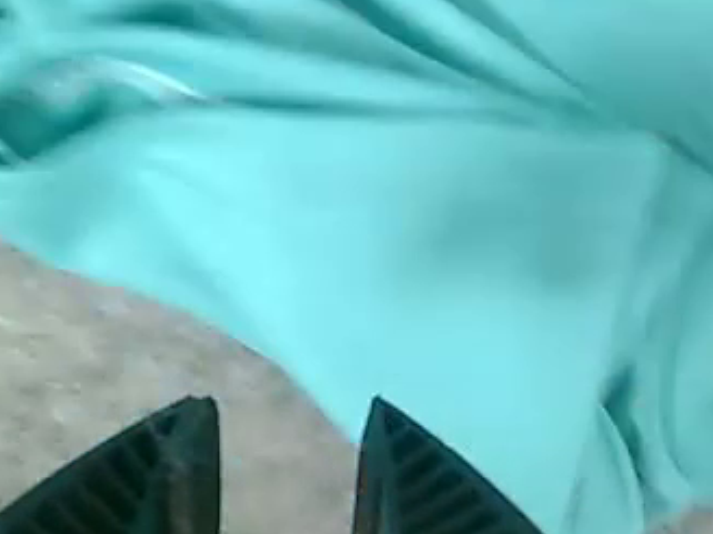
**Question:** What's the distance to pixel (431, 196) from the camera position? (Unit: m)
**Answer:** Approximately 0.174 meters

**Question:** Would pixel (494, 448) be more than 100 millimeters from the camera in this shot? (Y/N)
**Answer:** Y

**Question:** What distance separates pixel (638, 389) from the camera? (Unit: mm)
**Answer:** Approximately 182 millimeters

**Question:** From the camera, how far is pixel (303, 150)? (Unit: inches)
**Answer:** Approximately 6.8 inches

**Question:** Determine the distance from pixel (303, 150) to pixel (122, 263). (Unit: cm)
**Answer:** Approximately 4.3 centimeters

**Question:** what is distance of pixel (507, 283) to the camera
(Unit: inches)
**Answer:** Approximately 6.9 inches

